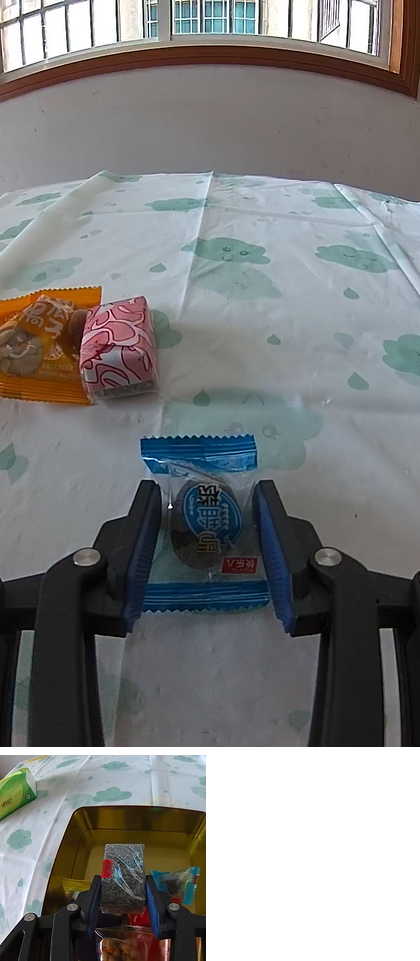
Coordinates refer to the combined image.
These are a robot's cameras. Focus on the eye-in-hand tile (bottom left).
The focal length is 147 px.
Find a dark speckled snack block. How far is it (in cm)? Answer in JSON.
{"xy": [123, 879], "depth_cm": 10.9}
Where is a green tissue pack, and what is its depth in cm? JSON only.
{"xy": [12, 795], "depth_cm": 23.8}
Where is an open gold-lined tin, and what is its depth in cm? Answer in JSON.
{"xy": [141, 816], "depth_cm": 18.1}
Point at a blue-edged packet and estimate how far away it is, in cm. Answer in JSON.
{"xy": [181, 884], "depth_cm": 13.9}
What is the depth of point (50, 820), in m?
0.238
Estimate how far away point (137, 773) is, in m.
0.297
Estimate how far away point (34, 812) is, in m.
0.254
